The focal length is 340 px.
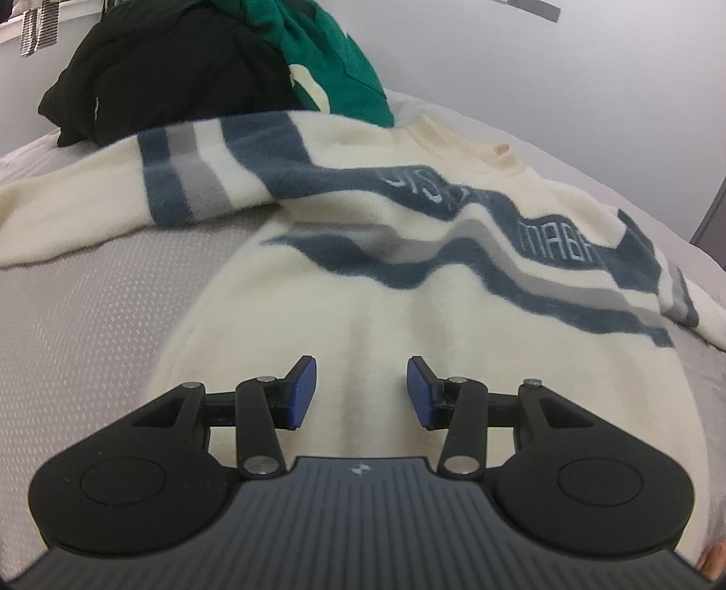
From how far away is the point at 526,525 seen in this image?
0.040 meters

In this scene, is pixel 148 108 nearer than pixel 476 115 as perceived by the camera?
Yes

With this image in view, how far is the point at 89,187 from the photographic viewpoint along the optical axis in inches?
9.65

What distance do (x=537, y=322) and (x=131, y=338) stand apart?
293 mm

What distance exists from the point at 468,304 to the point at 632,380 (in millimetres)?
184

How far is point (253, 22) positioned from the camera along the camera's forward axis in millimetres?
322

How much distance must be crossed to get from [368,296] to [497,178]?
0.299 m

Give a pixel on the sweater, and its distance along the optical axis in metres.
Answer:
[363, 282], 0.243 metres

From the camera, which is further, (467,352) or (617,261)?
(617,261)

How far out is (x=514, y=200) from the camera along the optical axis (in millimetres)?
381

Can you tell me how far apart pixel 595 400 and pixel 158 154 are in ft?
1.523

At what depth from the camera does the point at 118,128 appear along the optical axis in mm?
284

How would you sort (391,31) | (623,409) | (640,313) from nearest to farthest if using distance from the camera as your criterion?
(623,409), (640,313), (391,31)

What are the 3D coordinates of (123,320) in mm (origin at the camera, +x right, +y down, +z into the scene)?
(-159, 23, 183)

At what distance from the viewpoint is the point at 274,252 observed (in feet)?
0.776

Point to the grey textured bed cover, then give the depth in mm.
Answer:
(91, 327), 172 mm

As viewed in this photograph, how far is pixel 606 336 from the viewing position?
0.246m

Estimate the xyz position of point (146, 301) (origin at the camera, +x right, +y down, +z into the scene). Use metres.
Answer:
(-0.149, 0.011, 0.198)

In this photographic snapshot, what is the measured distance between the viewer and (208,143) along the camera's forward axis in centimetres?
31.9
